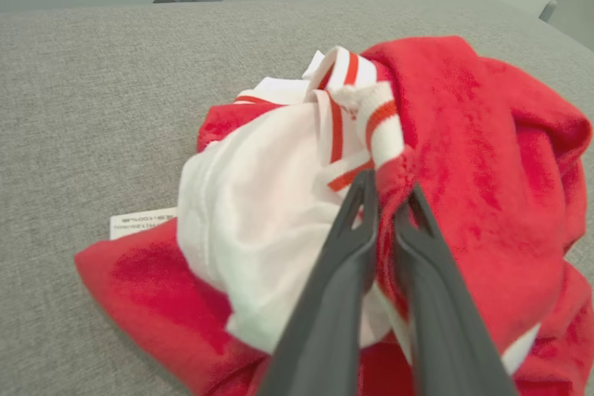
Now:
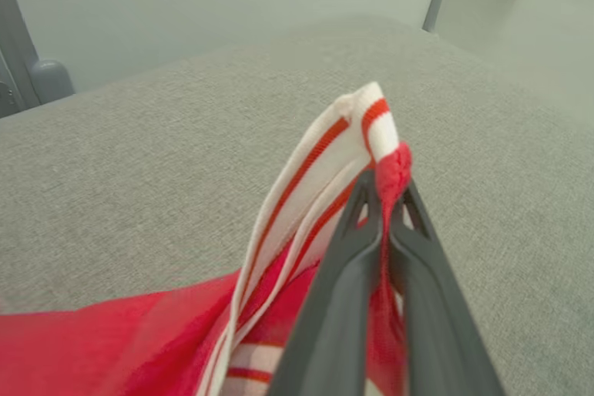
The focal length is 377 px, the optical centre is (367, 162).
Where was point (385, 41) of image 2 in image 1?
[511, 19]
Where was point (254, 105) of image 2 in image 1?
[403, 30]
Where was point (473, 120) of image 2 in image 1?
[593, 91]
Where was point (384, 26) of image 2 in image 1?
[510, 9]
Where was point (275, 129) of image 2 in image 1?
hidden
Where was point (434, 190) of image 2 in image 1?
hidden
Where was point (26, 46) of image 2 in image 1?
out of view
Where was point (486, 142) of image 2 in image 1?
out of view
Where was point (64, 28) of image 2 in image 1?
out of view
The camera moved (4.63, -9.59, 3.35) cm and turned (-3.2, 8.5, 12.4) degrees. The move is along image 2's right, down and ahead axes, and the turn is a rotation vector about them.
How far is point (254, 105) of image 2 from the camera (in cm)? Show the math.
In image 1: (403, 30)
Lens distortion: small
With the camera's turn undone = (403, 30) rotated by (3.2, -8.5, -12.4) degrees = (315, 7)
Parallax in y = 7 - 105 = -98 px
Pixels from centre = 7 - 162 = -155 px
Depth = (focal length * move down - pixels from centre * move ahead) / parallax = (377 * (-9.59) - (-155) * 3.35) / (-98) = (-3615.43 - (-519.25)) / (-98) = -3096.18 / (-98) = 31.6 cm
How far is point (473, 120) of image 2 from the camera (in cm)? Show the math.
In image 1: (593, 91)
Lens distortion: small
With the camera's turn undone = (593, 91) rotated by (3.2, -8.5, -12.4) degrees = (505, 36)
Parallax in y = 36 - 120 = -84 px
Pixels from centre = 36 - 162 = -126 px
Depth = (focal length * move down - pixels from centre * move ahead) / parallax = (377 * (-9.59) - (-126) * 3.35) / (-84) = (-3615.43 - (-422.1)) / (-84) = -3193.33 / (-84) = 38.0 cm
